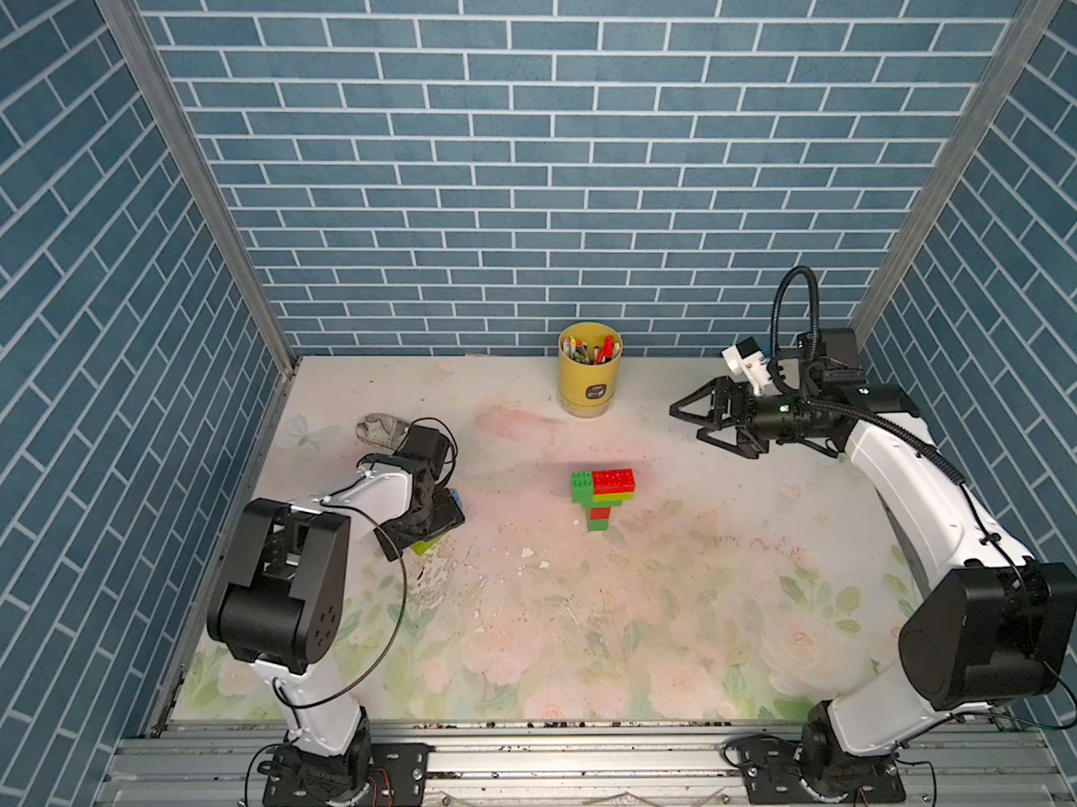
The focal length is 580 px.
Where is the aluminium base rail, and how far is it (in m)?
(150, 773), 0.765 m
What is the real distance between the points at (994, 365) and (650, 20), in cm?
69.5
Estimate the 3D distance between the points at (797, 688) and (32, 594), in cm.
96.0
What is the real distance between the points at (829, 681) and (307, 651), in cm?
72.6
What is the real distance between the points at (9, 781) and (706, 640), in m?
0.845
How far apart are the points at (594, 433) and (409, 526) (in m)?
0.428
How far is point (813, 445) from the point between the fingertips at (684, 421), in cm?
17.6
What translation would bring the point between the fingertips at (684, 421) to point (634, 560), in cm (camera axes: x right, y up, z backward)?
-4.9, -23.0, -14.1
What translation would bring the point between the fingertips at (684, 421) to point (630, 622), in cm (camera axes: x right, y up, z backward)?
-6.3, -30.7, -7.6
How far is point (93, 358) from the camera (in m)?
0.730
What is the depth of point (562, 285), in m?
1.129
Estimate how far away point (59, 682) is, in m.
0.674
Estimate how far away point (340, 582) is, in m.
0.524
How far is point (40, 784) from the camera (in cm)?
64.9
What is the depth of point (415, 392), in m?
1.188
